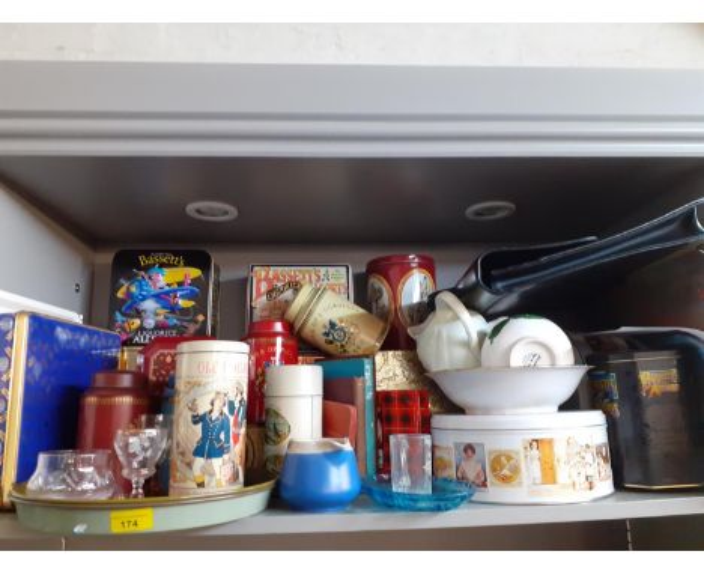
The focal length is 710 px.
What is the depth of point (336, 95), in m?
0.885
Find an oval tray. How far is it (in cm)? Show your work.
Position in the image: (137, 511)
Edges: (20, 517), (267, 505)
Size in pixels = √((267 − 20)² + (517 − 505)²) = 247 px
Real size ≈ 27.3 cm
Depth = focal length × real size ÷ size in pixels = 710 × 27.3 ÷ 247 = 78.5 cm
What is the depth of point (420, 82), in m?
0.894
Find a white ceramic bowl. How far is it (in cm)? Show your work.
Position in the image: (509, 389)
Edges: (441, 389), (576, 387)
Size in pixels = √((576 − 441)² + (389 − 387)²) = 135 px
Real size ≈ 17.6 cm
Depth = focal length × real size ÷ size in pixels = 710 × 17.6 ÷ 135 = 92.6 cm
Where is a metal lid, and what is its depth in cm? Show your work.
Position in the image: (521, 422)
Edges: (430, 423), (605, 419)
Size in pixels = √((605 − 430)² + (423 − 419)²) = 175 px
Real size ≈ 22.3 cm
Depth = focal length × real size ÷ size in pixels = 710 × 22.3 ÷ 175 = 90.5 cm
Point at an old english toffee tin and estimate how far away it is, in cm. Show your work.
Position in the image: (209, 417)
Edges: (203, 492), (215, 340)
Size in pixels = √((215 − 203)² + (492 − 340)²) = 152 px
Real size ≈ 18.3 cm
Depth = focal length × real size ÷ size in pixels = 710 × 18.3 ÷ 152 = 85.5 cm
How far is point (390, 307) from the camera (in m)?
1.137
